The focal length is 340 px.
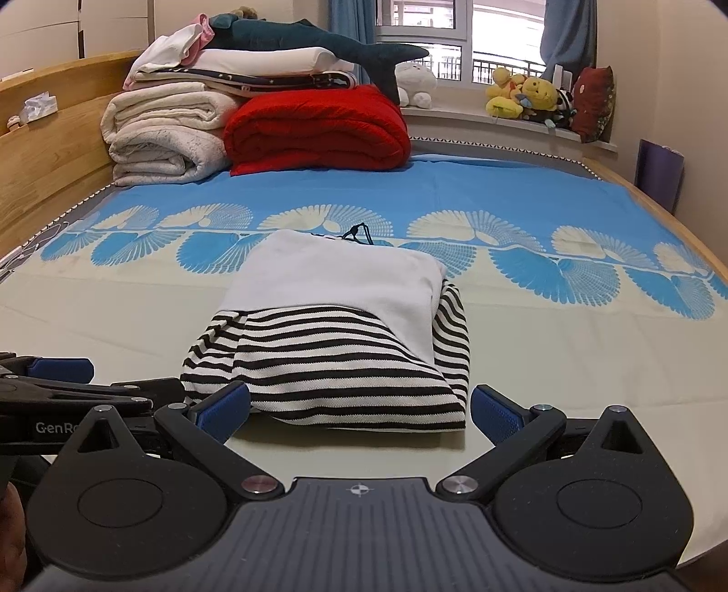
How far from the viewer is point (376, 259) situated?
368 millimetres

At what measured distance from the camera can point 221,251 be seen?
0.590 metres

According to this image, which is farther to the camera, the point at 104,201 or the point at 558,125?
the point at 558,125

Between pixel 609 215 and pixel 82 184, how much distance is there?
180.8cm

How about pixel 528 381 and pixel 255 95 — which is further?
pixel 255 95

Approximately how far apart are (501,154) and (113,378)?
1.400 m

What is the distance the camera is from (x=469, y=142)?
4.272ft

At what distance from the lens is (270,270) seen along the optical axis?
14.47 inches

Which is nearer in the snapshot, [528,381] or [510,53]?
[528,381]

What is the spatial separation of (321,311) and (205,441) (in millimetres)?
233

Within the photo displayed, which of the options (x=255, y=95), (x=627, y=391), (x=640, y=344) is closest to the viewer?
(x=627, y=391)

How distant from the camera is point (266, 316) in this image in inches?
12.05

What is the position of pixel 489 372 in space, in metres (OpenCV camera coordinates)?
(0.139, 0.071, 0.347)

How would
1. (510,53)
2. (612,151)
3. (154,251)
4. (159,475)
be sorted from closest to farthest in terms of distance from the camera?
(159,475), (154,251), (612,151), (510,53)

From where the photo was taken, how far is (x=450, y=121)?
127.6 cm

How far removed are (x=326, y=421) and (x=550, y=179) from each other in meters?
1.092

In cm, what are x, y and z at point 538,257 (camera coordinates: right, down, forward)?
(31.9, -9.0, 55.4)

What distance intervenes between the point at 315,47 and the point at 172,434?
1.178 m

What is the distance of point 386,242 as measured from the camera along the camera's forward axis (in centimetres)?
59.6

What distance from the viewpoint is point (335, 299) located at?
314 millimetres

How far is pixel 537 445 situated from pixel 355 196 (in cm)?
77.9

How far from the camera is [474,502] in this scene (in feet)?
0.172

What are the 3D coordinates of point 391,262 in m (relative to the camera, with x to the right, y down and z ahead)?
(0.031, -0.048, 0.363)
